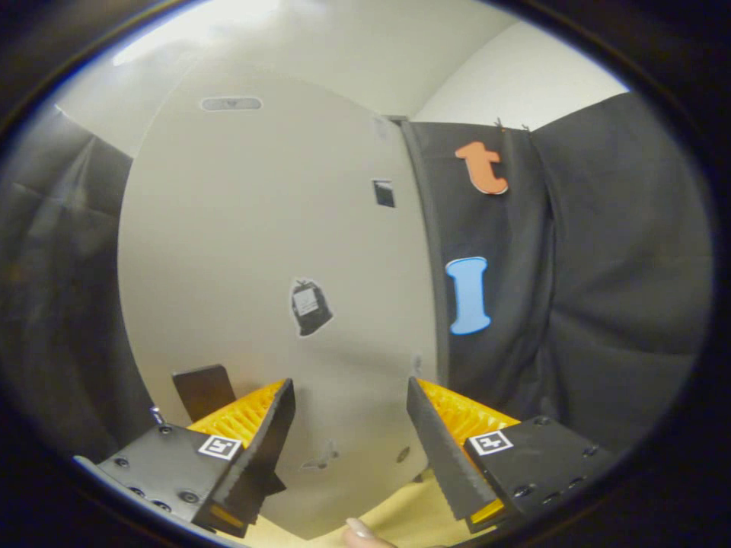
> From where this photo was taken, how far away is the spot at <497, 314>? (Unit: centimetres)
Roughly 72.4 cm
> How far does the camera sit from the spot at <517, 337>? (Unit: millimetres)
Roughly 716 mm
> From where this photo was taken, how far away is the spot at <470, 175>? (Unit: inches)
Roughly 27.4 in
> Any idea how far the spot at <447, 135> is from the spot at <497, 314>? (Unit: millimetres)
Roughly 706 mm
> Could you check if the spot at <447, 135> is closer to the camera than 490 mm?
No
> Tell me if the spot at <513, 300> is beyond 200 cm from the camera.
No
